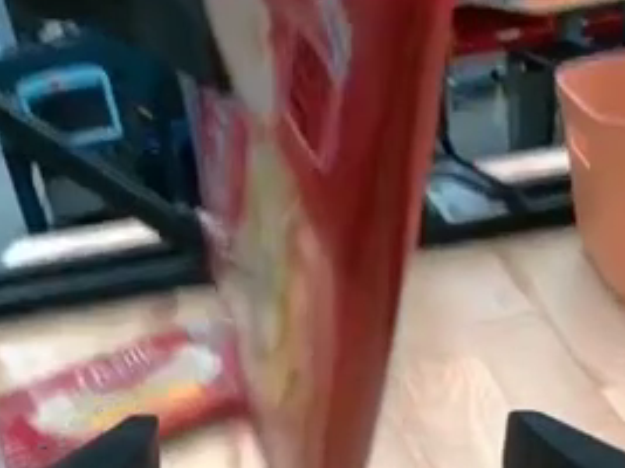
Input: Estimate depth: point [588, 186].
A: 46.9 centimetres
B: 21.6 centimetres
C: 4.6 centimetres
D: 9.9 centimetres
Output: A
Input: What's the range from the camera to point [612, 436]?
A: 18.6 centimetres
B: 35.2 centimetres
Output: B
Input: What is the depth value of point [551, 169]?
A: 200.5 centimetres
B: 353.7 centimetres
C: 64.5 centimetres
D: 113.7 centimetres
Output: C
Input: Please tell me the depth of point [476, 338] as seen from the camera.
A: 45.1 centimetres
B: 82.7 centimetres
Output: A
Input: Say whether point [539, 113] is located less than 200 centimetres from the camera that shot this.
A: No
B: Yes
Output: A
